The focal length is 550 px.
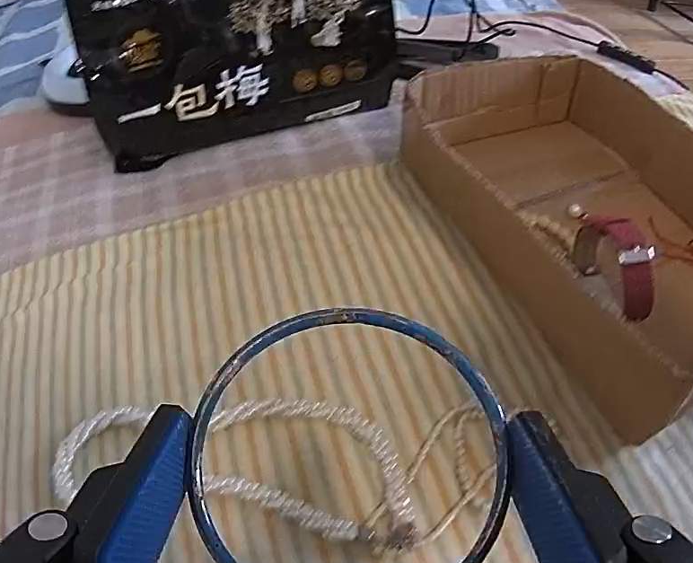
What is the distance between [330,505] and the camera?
222 mm

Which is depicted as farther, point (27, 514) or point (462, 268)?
point (462, 268)

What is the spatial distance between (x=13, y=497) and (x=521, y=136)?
1.342 feet

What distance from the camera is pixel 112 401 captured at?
0.256m

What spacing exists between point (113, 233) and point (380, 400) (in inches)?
8.26

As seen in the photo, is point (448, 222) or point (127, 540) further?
point (448, 222)

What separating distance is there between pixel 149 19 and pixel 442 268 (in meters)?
0.254

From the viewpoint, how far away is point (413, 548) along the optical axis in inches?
8.20

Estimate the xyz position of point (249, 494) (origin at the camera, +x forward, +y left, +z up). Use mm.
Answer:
(222, 41, -91)

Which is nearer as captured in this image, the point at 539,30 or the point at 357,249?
the point at 357,249

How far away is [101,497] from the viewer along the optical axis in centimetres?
8.1

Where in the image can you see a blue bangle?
(348, 470)

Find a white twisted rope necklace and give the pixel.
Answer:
(270, 490)

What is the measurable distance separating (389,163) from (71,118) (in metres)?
0.306

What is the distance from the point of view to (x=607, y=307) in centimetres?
21.1

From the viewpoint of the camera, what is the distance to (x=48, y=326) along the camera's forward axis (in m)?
0.288

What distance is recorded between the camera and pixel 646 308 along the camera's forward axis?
236mm

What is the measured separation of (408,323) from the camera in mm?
127

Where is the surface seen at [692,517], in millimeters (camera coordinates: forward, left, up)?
(205, -162, -111)
